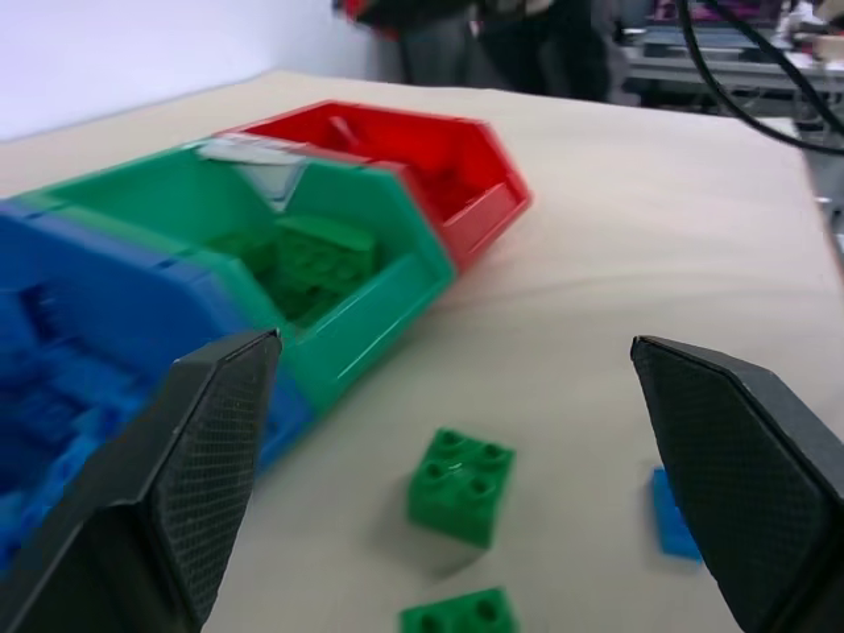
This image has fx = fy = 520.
gripper opening for the green block seen at (458, 484):
3 centimetres
the green block seen at (458, 484) depth estimate:
18 centimetres
